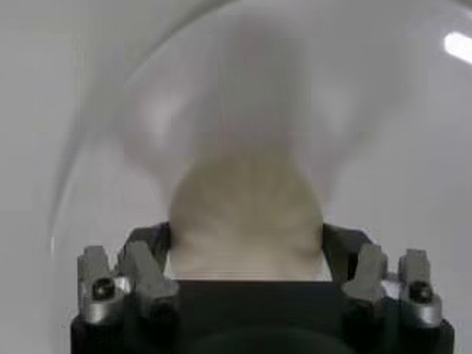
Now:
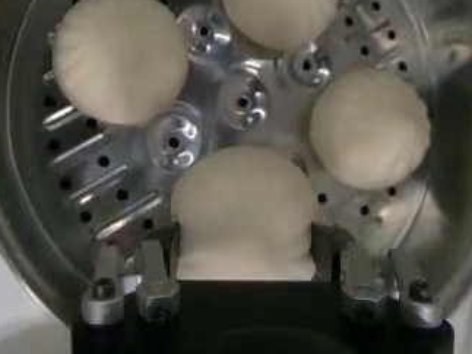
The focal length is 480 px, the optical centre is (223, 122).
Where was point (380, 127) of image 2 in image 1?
out of view
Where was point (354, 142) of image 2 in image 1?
out of view
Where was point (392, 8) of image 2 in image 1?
out of view
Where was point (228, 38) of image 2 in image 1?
out of view
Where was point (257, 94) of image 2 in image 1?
out of view
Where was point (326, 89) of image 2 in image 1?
out of view
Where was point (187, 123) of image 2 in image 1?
out of view
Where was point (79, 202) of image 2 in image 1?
out of view
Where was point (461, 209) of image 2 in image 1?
out of view
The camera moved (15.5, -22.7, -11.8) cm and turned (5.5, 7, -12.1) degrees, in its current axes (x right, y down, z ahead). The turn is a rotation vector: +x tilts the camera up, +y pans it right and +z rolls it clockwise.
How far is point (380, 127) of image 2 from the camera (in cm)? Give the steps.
Same point in image 1: out of view, so can't triangulate
Depth ≈ 27.2 cm
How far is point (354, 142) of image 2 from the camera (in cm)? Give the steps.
Same point in image 1: out of view, so can't triangulate
Depth ≈ 27.6 cm
